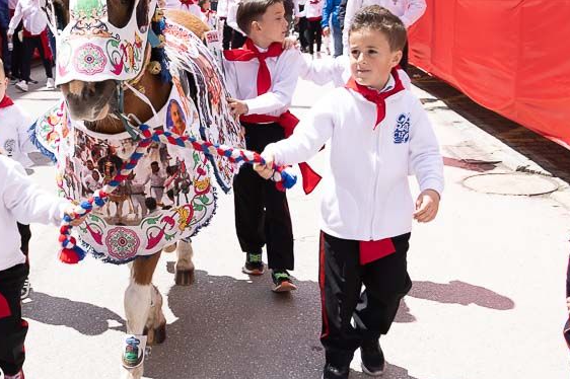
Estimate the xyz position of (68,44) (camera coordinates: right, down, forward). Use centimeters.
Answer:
(-78, -53, 253)

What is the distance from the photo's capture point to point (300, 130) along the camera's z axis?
125 inches

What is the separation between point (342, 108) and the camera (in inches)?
125

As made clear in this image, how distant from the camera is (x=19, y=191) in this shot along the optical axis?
283 cm

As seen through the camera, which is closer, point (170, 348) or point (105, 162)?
point (105, 162)

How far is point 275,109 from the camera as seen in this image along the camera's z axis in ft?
13.8

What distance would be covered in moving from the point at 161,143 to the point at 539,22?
5.46 m

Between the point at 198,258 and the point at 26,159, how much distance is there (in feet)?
4.57

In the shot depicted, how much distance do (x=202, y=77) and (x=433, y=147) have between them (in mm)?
1172

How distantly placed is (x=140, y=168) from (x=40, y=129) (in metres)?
1.10

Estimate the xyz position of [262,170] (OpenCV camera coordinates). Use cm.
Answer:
(-10, -7, 292)

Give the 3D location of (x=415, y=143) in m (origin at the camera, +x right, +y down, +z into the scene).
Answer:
(0.53, -0.19, 3.18)

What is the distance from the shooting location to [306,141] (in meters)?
3.11

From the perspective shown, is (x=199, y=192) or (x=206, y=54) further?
(x=206, y=54)

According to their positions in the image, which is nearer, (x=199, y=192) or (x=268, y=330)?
(x=199, y=192)

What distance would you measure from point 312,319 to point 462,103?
25.4 feet

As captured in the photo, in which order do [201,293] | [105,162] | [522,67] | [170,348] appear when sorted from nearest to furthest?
[105,162]
[170,348]
[201,293]
[522,67]

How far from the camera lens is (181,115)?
3082 millimetres

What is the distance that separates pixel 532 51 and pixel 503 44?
90 centimetres

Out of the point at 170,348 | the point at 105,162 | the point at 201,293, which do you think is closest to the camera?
the point at 105,162

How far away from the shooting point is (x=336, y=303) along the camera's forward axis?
3.24 meters

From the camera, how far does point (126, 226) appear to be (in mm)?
2915

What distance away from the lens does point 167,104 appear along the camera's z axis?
298cm
